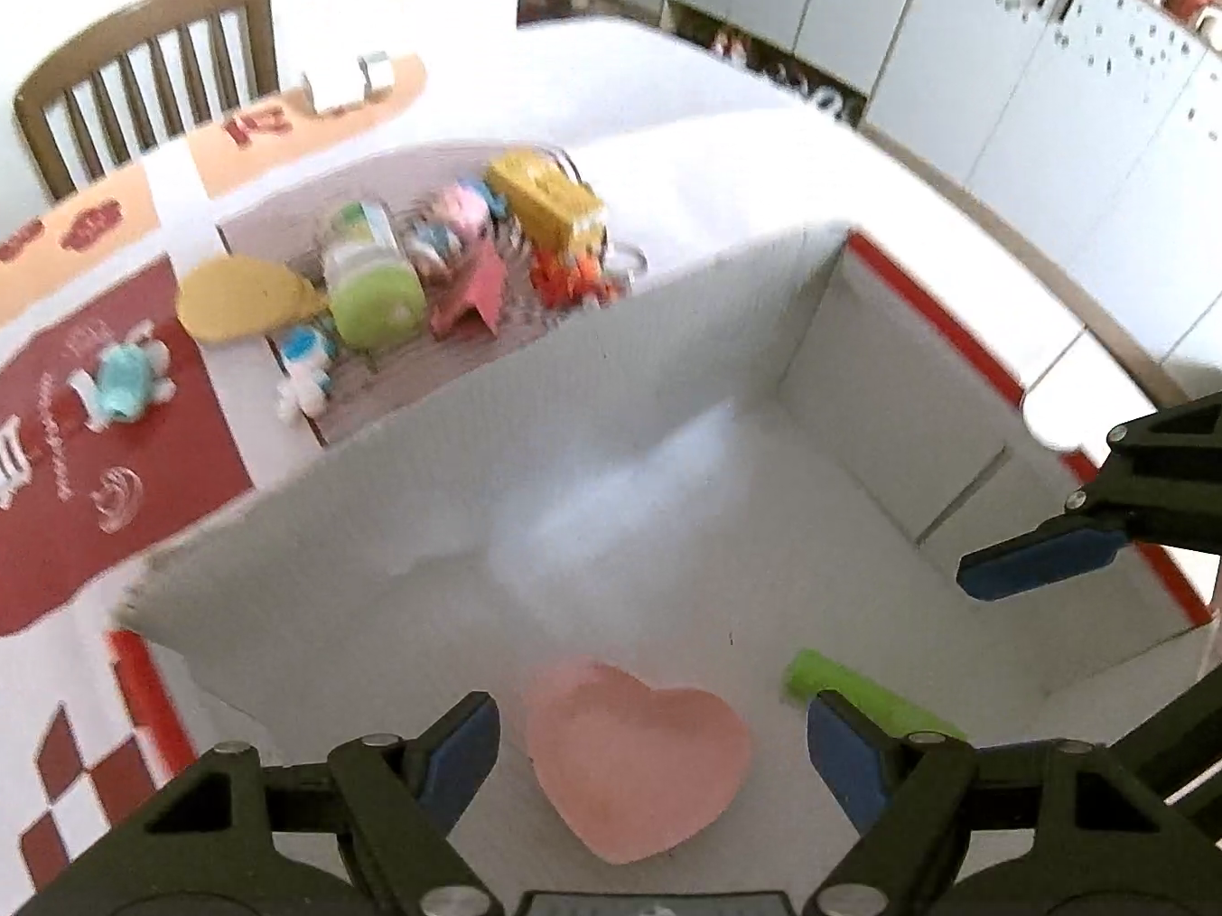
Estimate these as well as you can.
nearer to lens (the pink star seen at <473, 294> / the white cardboard box seen at <573, 447>): The white cardboard box
nearer to lens (the tray seen at <632, 513> / the pink heart-shaped dish seen at <640, 763>): The pink heart-shaped dish
nearer to lens (the yellow box seen at <545, 199> / the blue toy seen at <125, 379>): The blue toy
depth to the green jar seen at <374, 289>: 0.276 metres
depth of the yellow disc seen at <243, 298>: 0.284 metres
